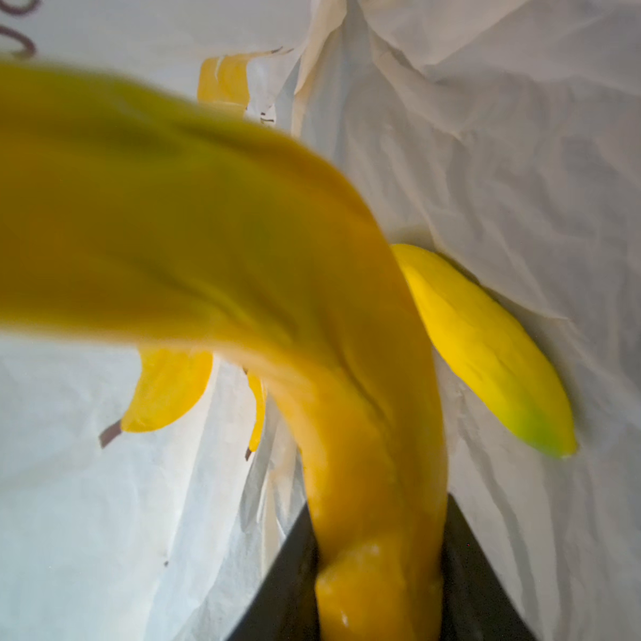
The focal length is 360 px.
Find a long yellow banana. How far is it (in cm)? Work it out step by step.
Position in the image: (488, 350)
Endpoints: (457, 374), (515, 319)
Size in pixels = sqrt((515 - 457)^2 + (374 - 319)^2) = 80 px
Actual size: about 3.4 cm
Distance = focal length * actual size / size in pixels = 360 * 3.4 / 80 = 15.3 cm
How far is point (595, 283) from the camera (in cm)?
13.0
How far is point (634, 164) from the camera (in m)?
0.116
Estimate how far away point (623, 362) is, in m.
0.124
